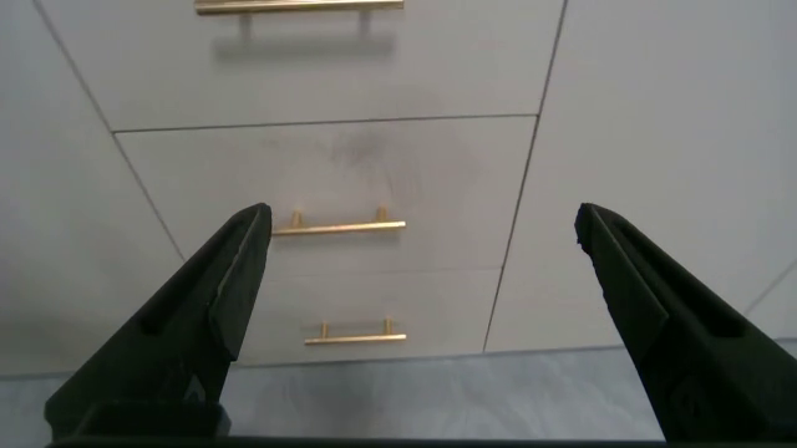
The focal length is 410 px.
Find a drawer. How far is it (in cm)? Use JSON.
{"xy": [446, 57], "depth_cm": 36.9}
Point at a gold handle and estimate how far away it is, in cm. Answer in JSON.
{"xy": [366, 337], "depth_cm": 65.9}
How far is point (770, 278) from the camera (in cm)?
64.7
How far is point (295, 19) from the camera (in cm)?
33.4
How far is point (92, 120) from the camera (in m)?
0.380
